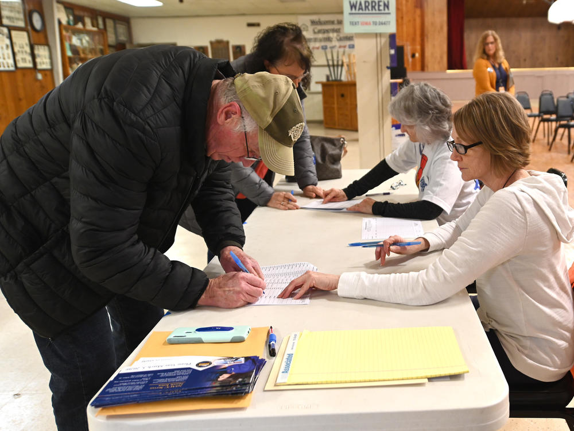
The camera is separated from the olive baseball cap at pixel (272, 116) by 137.1 cm.
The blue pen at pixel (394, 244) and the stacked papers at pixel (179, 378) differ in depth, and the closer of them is the stacked papers.
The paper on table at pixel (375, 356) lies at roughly 122.5 cm from the camera.
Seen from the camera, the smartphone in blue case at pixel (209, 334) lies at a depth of 132.2 cm.
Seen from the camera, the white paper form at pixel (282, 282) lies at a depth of 155.5 cm.
